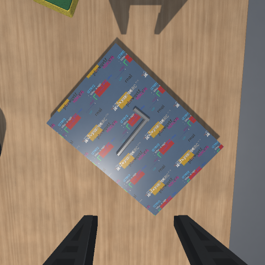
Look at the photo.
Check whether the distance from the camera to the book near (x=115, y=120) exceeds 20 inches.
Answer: no
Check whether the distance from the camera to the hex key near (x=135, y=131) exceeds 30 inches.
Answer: no
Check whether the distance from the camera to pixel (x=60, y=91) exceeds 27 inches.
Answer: no
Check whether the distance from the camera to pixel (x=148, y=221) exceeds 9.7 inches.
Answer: yes
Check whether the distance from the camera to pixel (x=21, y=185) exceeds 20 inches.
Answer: no
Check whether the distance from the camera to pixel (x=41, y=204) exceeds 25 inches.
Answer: no
